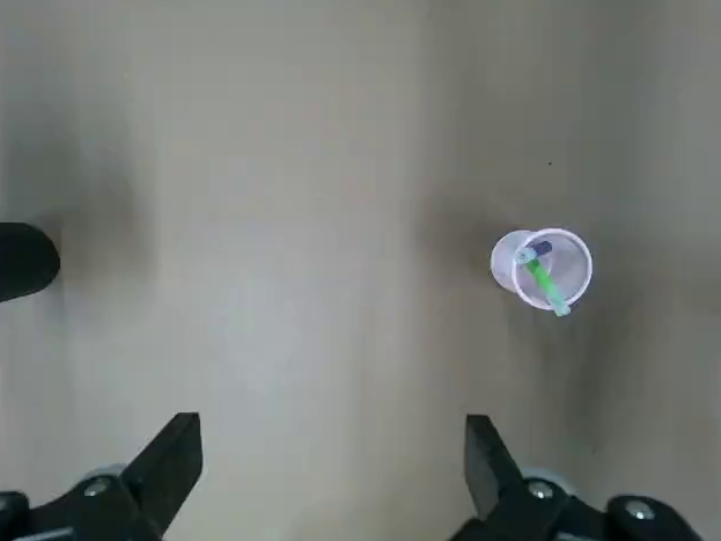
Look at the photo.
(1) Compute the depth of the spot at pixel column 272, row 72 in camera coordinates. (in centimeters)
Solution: The spot at pixel column 272, row 72 sits about 56.5 centimeters away.
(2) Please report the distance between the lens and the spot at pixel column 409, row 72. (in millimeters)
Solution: Around 565 millimeters.
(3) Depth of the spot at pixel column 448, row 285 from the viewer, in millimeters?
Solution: Estimated at 597 millimeters.
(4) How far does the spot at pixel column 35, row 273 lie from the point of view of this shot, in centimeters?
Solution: Somewhere near 54.6 centimeters.
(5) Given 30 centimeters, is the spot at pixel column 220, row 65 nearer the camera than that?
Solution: No
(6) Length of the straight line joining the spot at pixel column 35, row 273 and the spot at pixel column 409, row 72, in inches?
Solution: Estimated: 20.7 inches.
